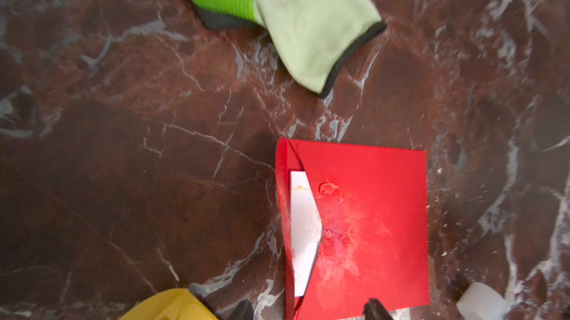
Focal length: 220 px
The lateral shift required before the jaws line up with the red envelope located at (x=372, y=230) is 44 mm to the right.
Projected onto the approach axis, the distance from the fingertips to the red envelope comes to 60 mm.
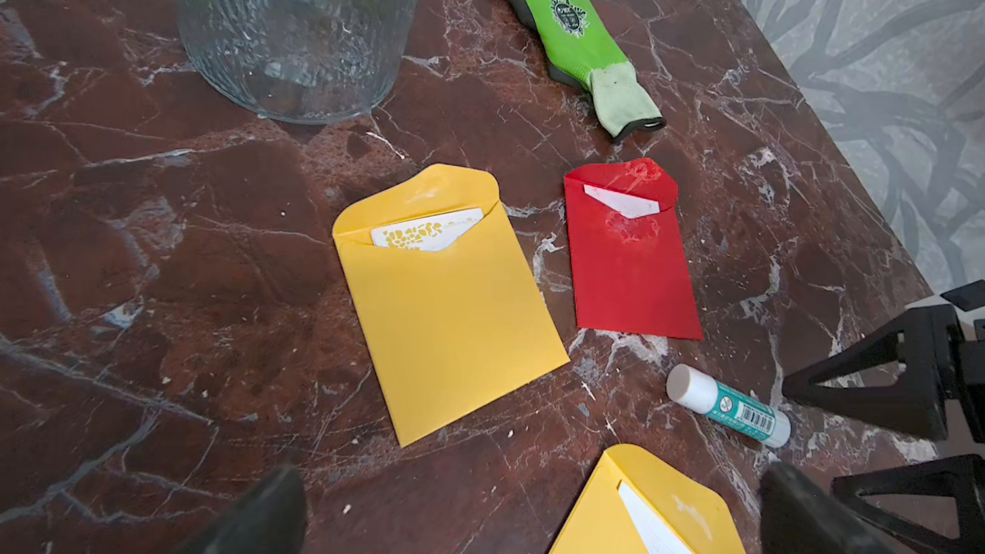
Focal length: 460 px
The lateral shift required before the jaws line up with the glue stick located at (x=728, y=406) is 129 mm to the right.
Projected onto the approach axis, the distance from the fingertips to the glue stick located at (x=728, y=406) comes to 155 mm.
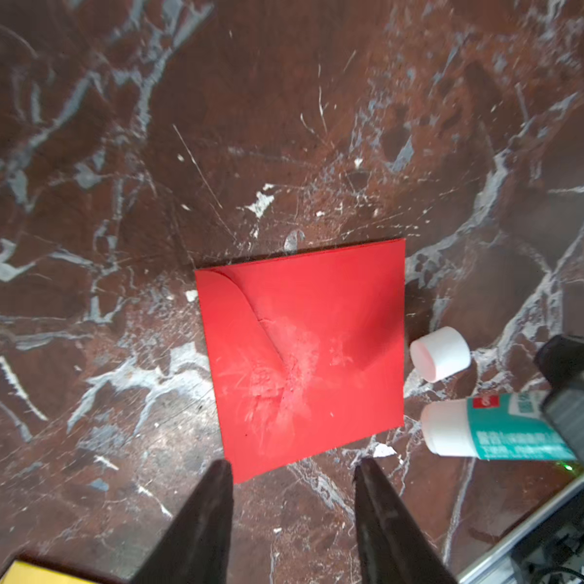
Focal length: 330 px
The lateral shift required before the jaws line up with the glue stick is 74 mm to the right.
Projected onto the approach axis, the distance from the fingertips to the red envelope comes to 78 mm.
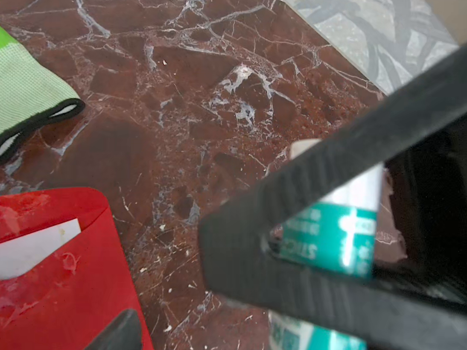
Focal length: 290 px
The lateral shift required before the jaws line up with the glue stick located at (x=331, y=243) is 18 mm to the right.
